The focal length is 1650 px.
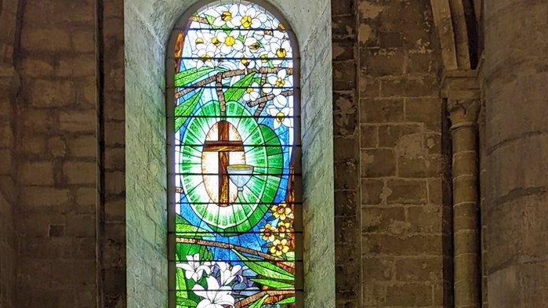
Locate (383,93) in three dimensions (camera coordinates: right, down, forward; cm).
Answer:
(79, -43, 1181)

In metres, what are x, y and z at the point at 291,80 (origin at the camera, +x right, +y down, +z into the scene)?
(0.14, -0.61, 13.58)

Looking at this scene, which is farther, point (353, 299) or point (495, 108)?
point (353, 299)

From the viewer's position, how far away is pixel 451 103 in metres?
11.7

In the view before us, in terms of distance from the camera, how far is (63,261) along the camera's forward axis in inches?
454

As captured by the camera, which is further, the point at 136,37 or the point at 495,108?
the point at 136,37

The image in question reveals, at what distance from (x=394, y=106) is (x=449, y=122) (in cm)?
41

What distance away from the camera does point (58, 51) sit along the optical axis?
1189 centimetres

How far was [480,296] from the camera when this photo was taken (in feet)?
37.3

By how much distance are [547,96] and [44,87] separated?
516 cm

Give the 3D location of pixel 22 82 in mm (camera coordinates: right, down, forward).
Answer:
(-1815, -515, 11837)

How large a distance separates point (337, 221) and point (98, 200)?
1720 mm

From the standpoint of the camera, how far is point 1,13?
11765 millimetres

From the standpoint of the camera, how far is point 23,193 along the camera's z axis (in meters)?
11.7

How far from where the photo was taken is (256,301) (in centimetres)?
1314

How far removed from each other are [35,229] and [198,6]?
296 cm

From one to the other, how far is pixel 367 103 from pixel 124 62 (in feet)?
5.91

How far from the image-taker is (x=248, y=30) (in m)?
13.7

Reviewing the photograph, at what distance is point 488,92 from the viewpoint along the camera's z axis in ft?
25.8

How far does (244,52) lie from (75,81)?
2234 millimetres

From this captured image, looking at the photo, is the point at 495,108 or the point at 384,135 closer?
the point at 495,108
